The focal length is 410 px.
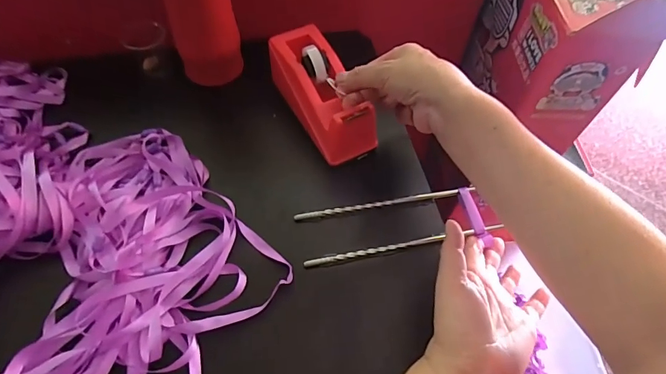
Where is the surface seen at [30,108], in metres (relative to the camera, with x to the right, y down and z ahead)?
(-0.351, -0.091, 0.480)

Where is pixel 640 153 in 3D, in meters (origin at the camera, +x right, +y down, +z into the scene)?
(1.150, -0.125, 1.547)

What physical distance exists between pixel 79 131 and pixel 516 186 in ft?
1.464

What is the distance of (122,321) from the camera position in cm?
33.5

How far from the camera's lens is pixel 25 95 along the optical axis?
0.483 meters

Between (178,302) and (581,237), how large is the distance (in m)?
0.316

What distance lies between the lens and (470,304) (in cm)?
31.4

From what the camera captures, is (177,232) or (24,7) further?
(24,7)

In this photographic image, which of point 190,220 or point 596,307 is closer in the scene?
point 596,307

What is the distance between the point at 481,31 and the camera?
61.4cm

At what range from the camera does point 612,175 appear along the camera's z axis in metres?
1.481

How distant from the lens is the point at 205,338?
13.59 inches

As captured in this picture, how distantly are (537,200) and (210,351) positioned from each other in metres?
0.281

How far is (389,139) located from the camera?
1.629 ft

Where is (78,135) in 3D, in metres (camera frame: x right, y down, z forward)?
(-0.280, -0.057, 0.456)

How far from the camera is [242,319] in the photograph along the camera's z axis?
354 millimetres

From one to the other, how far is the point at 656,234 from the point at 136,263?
38.7cm

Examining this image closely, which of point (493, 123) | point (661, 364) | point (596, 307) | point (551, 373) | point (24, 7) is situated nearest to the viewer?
point (661, 364)

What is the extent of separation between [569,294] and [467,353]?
0.082 metres

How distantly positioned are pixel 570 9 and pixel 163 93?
0.511 m

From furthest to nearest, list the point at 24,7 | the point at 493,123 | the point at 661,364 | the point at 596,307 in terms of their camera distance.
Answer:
the point at 24,7 → the point at 493,123 → the point at 596,307 → the point at 661,364

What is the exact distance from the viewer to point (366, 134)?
42.1 cm

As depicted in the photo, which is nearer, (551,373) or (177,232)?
(177,232)
